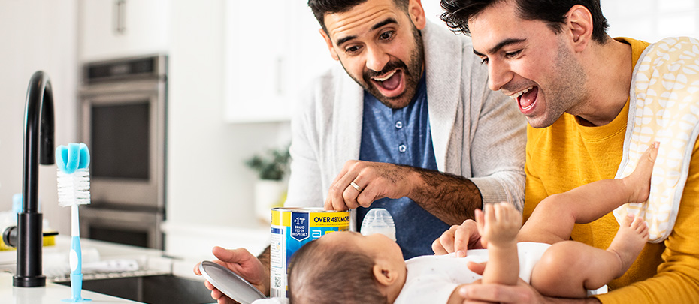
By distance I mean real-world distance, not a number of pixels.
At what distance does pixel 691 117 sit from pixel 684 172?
0.29ft

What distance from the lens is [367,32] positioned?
5.05 ft

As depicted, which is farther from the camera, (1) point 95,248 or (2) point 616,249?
(1) point 95,248

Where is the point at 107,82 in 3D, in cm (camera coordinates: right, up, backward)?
(-143, 41, -361)

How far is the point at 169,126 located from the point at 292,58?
2.57 feet

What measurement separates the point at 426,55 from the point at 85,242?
54.2 inches

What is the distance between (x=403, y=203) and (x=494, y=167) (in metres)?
0.27

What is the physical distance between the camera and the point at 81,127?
374 centimetres

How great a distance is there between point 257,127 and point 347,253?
299 centimetres

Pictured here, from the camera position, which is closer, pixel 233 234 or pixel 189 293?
pixel 189 293

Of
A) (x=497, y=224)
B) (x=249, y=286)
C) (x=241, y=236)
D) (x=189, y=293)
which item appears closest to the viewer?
(x=497, y=224)

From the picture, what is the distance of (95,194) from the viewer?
3.68m

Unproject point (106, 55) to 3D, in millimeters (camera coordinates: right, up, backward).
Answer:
(-1441, 570, -3619)

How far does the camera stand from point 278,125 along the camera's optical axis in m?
3.79

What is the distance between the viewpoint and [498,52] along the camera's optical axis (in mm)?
1141

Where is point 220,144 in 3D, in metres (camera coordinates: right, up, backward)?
(-0.76, 0.04, -3.60)

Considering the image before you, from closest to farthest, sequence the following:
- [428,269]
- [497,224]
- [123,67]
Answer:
[497,224] → [428,269] → [123,67]

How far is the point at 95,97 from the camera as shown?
11.9 ft

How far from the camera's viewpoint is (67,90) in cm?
369

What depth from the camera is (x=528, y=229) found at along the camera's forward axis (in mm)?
1060

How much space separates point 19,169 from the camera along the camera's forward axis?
3475 millimetres

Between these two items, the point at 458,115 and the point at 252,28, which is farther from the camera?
the point at 252,28

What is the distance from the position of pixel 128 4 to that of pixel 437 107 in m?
2.52
